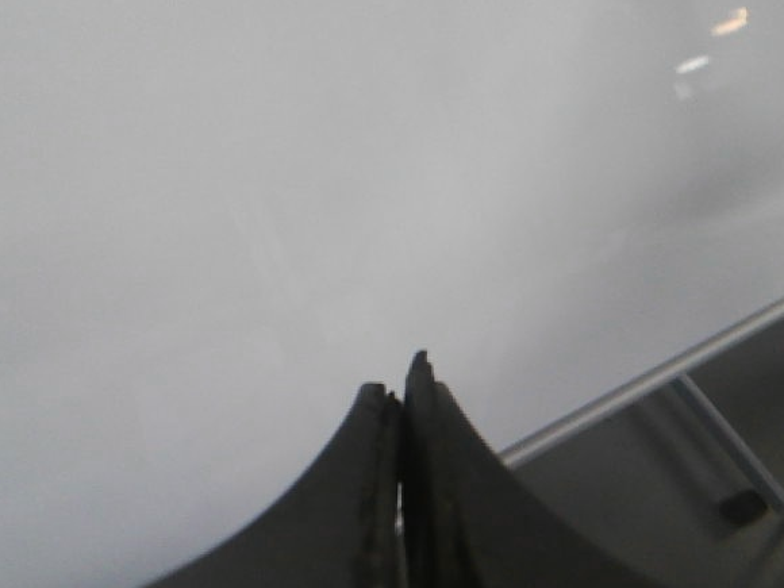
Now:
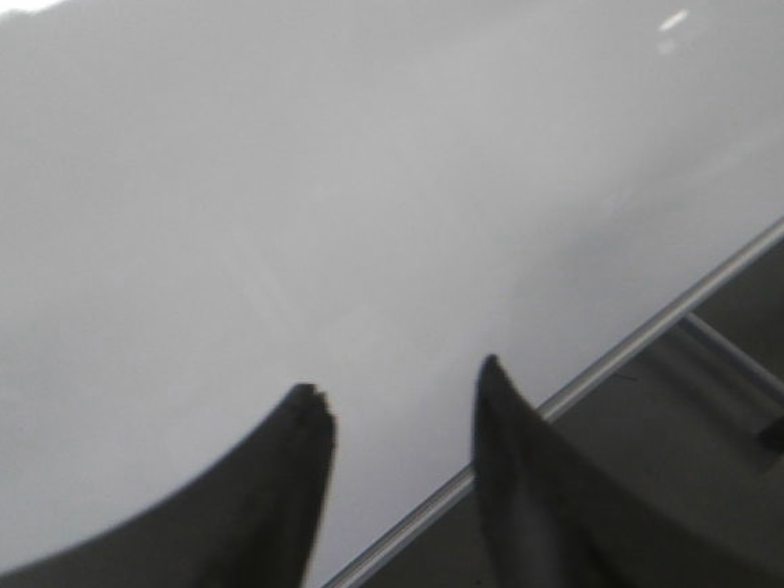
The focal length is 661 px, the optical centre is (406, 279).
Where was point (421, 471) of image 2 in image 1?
hidden
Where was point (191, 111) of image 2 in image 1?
[274, 62]
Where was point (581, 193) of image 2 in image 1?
[628, 229]
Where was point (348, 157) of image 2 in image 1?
[415, 143]
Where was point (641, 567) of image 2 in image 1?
on the gripper
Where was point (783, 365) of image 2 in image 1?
[757, 440]
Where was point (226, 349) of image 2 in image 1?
[253, 311]
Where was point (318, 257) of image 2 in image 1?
[363, 237]
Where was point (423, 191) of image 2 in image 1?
[479, 193]
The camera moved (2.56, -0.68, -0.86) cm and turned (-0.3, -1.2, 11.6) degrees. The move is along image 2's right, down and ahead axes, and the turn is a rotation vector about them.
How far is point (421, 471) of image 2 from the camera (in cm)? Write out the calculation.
In image 1: hidden, so can't triangulate
Depth by eye ≈ 39.6 cm
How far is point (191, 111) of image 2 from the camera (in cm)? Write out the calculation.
In image 1: (274, 62)
Lens distortion: small
Corrected for the turn = (274, 62) rotated by (0.3, 1.2, -11.6) degrees = (247, 89)
Parallax in x = 247 − 191 = 56 px
Pixels from centre = 247 − 406 = -159 px
Depth = (focal length × move right − pixels from centre × move ahead) / parallax = (661 × 2.56 − (-159) × (-0.86)) / 56 = (1692.16 − 136.74) / 56 = 1555.42 / 56 = 27.8 cm
